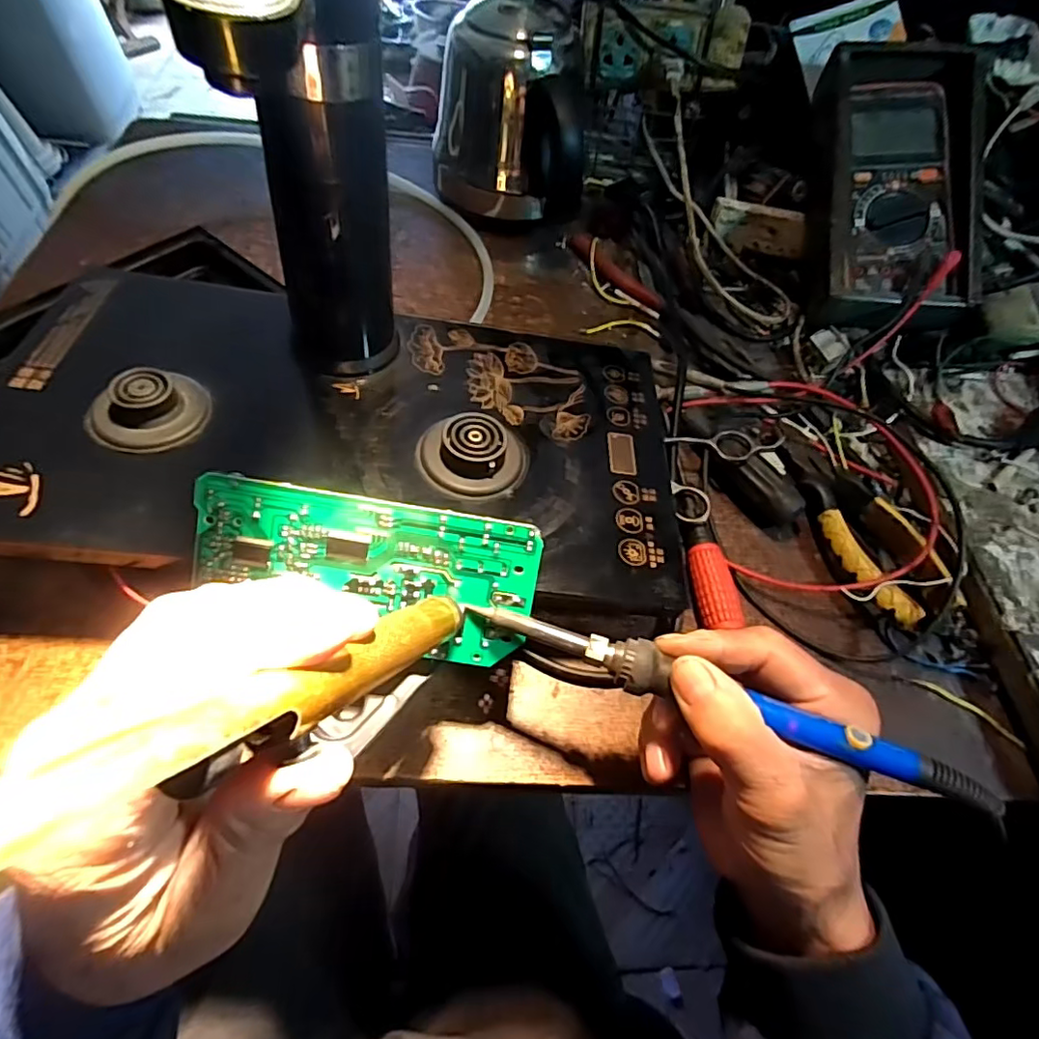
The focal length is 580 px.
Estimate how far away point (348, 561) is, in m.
0.256
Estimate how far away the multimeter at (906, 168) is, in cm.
43.6
